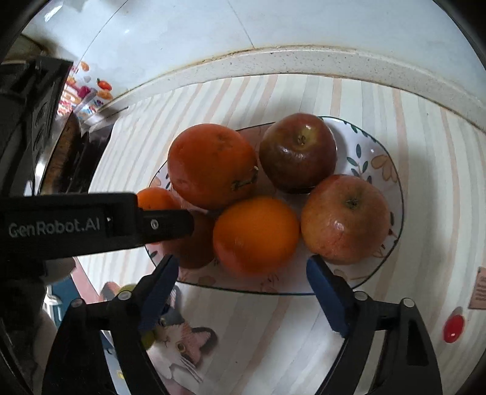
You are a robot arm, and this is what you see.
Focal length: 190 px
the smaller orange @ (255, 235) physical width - 6.0 cm
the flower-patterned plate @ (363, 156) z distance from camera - 14.1 cm
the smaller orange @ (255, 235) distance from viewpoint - 11.9 cm
